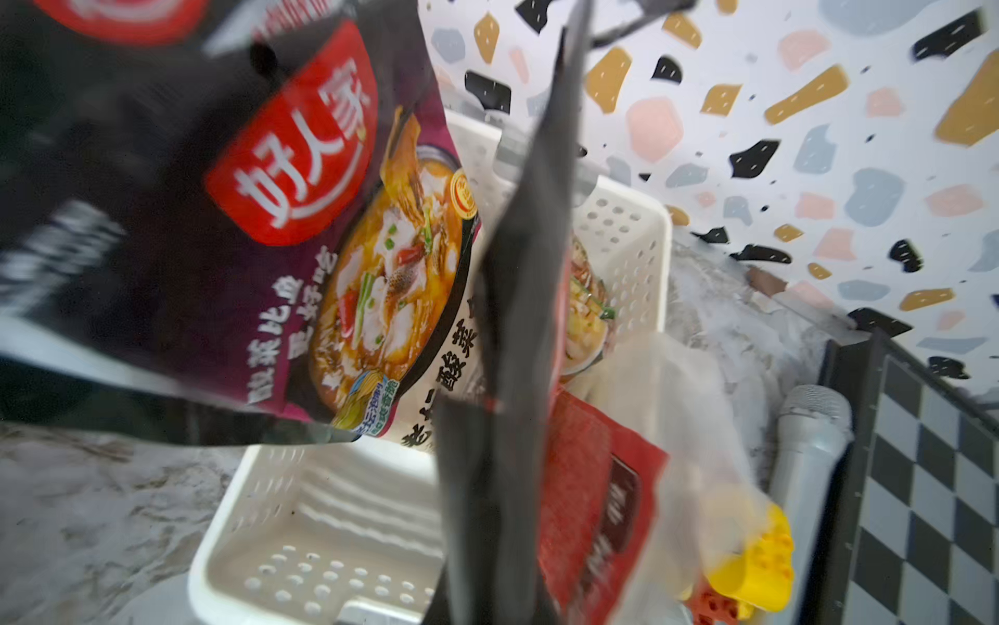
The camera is 28.2 cm above the table.
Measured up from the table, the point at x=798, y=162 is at 9.6 cm.
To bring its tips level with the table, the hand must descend 17.7 cm.
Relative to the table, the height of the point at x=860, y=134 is 13.3 cm.
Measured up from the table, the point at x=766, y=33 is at 15.5 cm.
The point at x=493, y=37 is 5.8 cm above the table.
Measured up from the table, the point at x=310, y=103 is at 19.0 cm.
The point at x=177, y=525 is 0.0 cm above the table.
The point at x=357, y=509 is 0.0 cm above the table.
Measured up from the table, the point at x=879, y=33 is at 18.2 cm.
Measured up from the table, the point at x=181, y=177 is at 19.9 cm.
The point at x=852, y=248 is 5.8 cm above the table.
